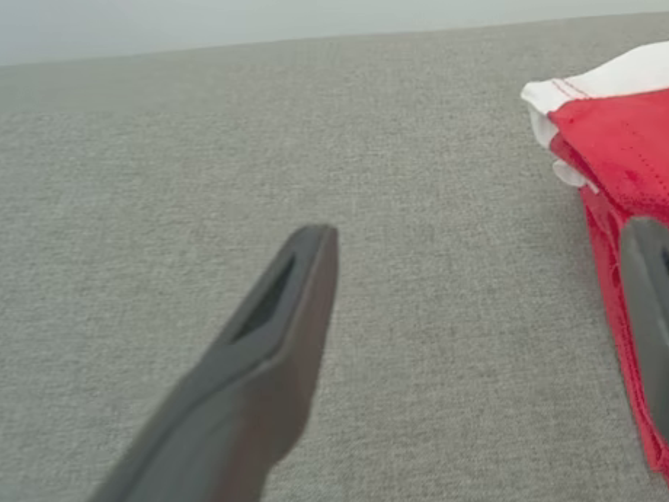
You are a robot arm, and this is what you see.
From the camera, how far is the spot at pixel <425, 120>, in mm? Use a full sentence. Judging by eye, the spot at pixel <425, 120> is 355 millimeters from the camera.
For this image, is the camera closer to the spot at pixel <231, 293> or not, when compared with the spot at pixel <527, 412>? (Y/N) N
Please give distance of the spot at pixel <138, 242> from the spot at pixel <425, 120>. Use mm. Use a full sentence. The distance from the spot at pixel <138, 242> to the spot at pixel <425, 120> is 142 millimeters.
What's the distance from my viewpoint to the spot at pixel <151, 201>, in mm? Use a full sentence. Measured from the camera, the spot at pixel <151, 201> is 328 millimeters away.
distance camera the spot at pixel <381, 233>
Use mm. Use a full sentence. Seen from the camera, the spot at pixel <381, 233> lies at a depth of 290 millimeters.
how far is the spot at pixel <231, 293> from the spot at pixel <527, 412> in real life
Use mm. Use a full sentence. Between the spot at pixel <527, 412> and the spot at pixel <231, 293>, the distance is 118 millimeters.
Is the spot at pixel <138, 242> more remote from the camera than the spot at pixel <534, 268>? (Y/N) Y
